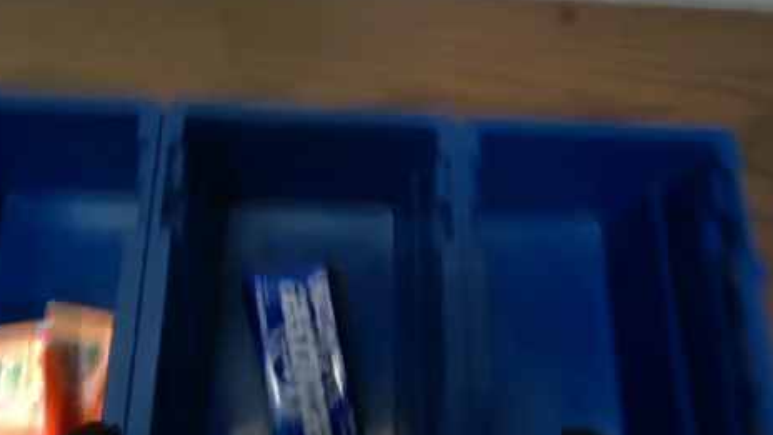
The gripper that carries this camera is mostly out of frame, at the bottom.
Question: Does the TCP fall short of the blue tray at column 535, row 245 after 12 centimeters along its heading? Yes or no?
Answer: Yes.

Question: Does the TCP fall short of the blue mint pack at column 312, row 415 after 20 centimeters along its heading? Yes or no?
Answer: No.

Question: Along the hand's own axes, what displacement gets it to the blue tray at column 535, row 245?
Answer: In gripper coordinates, the offset from the fingertips to the blue tray at column 535, row 245 is 8.8 centimeters to the right, 4.5 centimeters down and 16.3 centimeters forward.

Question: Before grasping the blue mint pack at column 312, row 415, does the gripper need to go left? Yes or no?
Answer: Yes.

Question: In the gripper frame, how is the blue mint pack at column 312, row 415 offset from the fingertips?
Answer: Move 1.5 centimeters to the left, 8.8 centimeters down and 9.3 centimeters forward.

